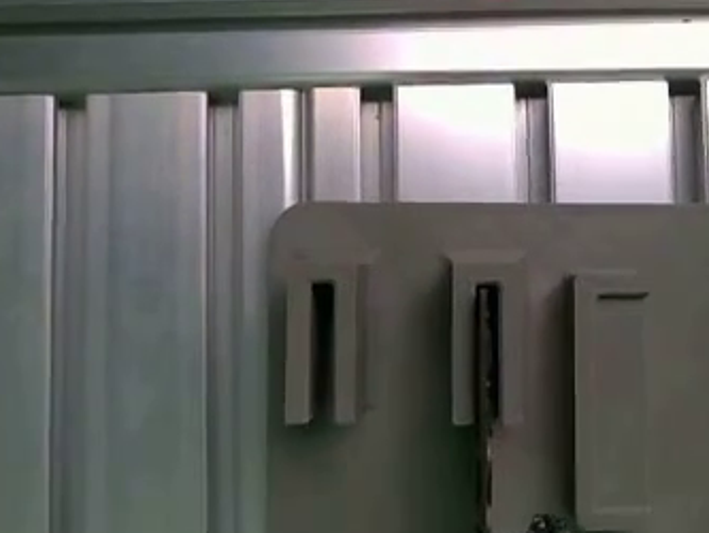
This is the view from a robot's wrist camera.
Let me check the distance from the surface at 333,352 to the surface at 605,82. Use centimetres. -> 9.6
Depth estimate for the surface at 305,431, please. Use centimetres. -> 21.0
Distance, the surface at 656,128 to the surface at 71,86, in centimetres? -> 14.9
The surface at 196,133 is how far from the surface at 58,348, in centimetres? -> 6.4
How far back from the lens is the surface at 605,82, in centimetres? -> 20.7
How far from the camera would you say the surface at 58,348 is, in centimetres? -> 22.1
